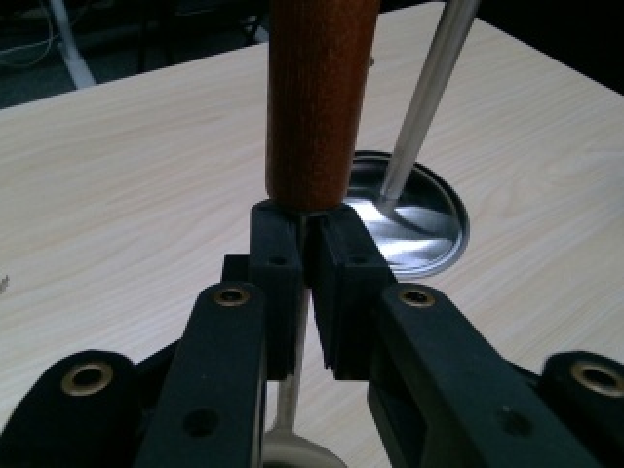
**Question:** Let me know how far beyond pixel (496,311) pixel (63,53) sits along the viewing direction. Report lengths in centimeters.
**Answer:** 121.6 cm behind.

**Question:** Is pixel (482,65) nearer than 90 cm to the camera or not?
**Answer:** Yes.

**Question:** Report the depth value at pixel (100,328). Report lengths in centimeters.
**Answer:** I'd estimate 27.6 cm.

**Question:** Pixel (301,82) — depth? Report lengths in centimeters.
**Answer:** The camera is 8.1 cm from pixel (301,82).

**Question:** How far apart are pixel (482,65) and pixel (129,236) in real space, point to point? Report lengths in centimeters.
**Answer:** It's about 48.8 cm.

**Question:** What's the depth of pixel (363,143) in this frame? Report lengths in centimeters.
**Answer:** It's about 43.9 cm away.

